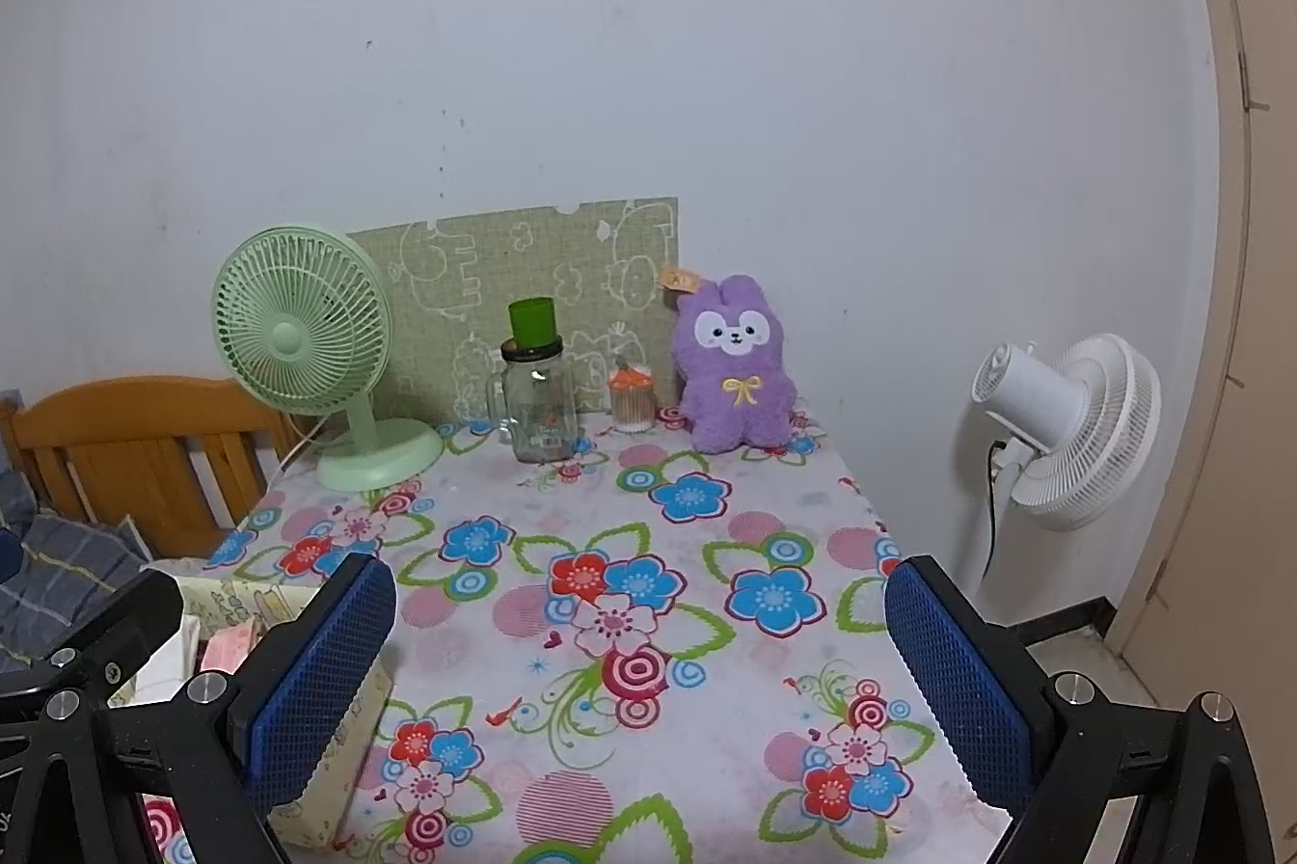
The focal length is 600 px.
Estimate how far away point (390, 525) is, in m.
0.583
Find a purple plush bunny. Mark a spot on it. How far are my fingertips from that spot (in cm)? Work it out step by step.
Where the fingertips would meet: at (643, 554), depth ≈ 12.9 cm
Purple plush bunny: at (726, 350), depth ≈ 68.5 cm
Forward = object depth - fingertip depth = 68.5 - 12.9 = 55.6 cm
Right of the fingertips ≈ 10.1 cm
Down from the fingertips ≈ -8.3 cm
Total distance = √(forward² + right² + down²) = √(55.6² + 10.1² + (-8.3)²) = 57.1 cm
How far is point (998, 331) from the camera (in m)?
0.797
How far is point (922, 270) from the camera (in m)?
0.762
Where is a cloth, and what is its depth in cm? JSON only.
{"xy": [662, 745], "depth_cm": 32.9}
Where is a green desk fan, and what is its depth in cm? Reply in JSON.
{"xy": [303, 315], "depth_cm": 53.0}
